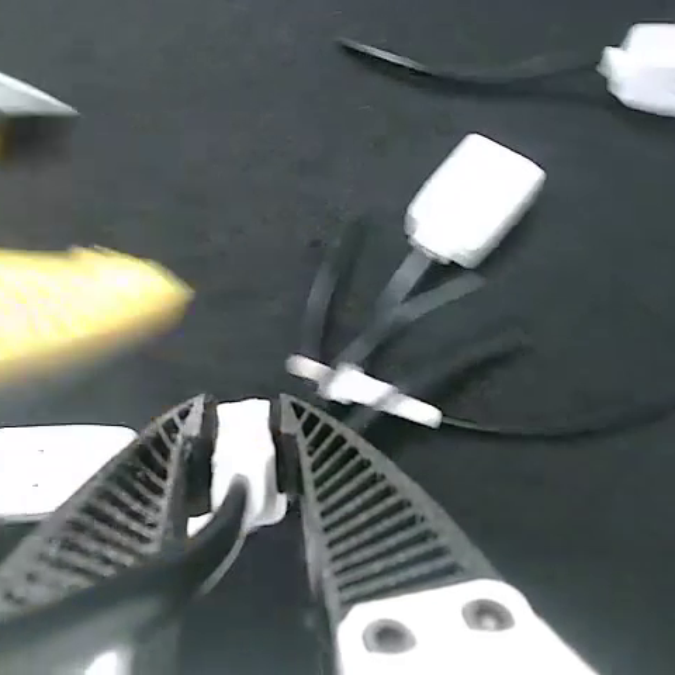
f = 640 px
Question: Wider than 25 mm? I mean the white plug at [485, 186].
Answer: yes

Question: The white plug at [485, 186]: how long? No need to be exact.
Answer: about 55 mm

